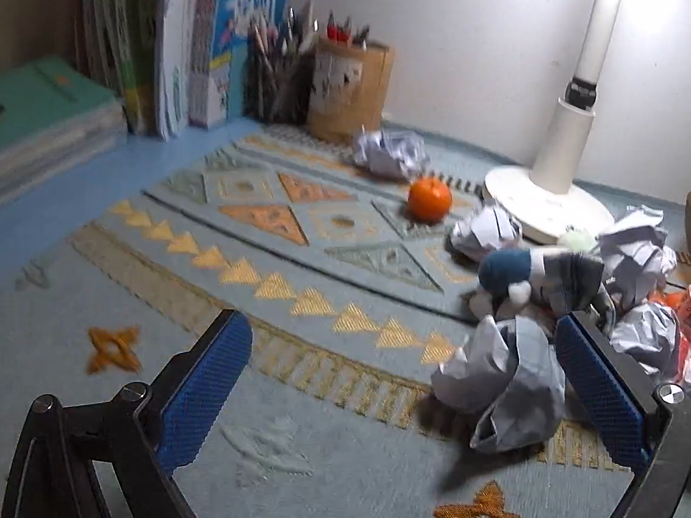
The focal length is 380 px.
Question: Quick question, how long is the paper @ (392, 155)?
Answer: about 7.6cm

Question: How much distance separates the camera from the paper @ (392, 155)?
Answer: about 35.6cm

